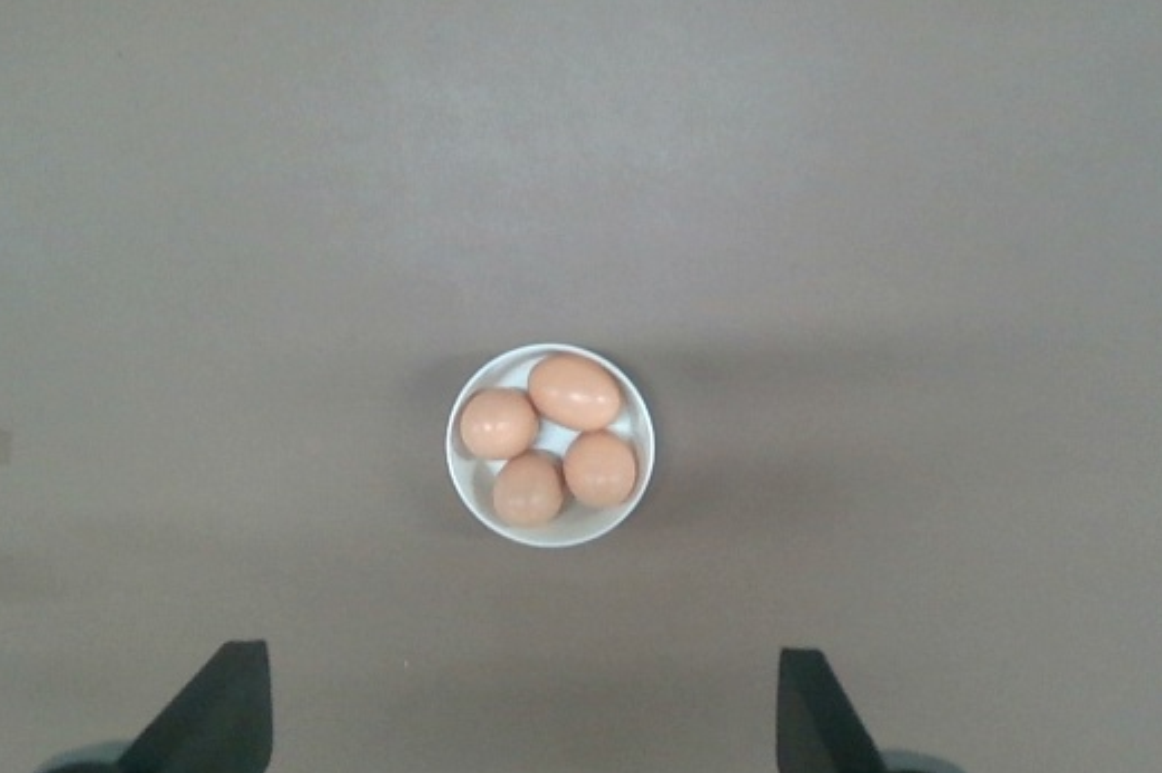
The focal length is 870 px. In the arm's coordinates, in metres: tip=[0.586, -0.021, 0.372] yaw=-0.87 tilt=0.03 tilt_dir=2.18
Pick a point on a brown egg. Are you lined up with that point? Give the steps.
Brown egg: at (575, 394)
Spot straight below the gripper: (582, 393)
Gap right in the image ≈ -0.004 m
Gap up in the image ≈ 0.000 m
Image right, in the arm's axes = (cos(yaw), sin(yaw)) = (cos(-0.87), sin(-0.87)) = (0.645, -0.764)
Image up, in the arm's axes = (-sin(yaw), cos(yaw)) = (0.764, 0.645)
Move = gap right * image right + gap up * image up = -0.004 * (0.645, -0.764) + 0.000 * (0.764, 0.645) = (-0.003, 0.003) m
Goal = tip + move = (0.586, -0.021) + (-0.003, 0.003) = (0.583, -0.018) m
Distance to move = sqrt((-0.003)^2 + 0.003^2) = 0.004 m
Lined up (within 0.02 m)? 0.004 < 0.02, so yes
